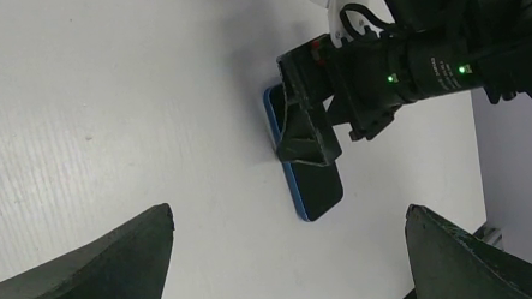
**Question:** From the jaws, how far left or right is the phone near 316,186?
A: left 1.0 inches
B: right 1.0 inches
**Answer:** B

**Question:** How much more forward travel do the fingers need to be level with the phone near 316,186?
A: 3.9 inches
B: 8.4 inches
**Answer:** B

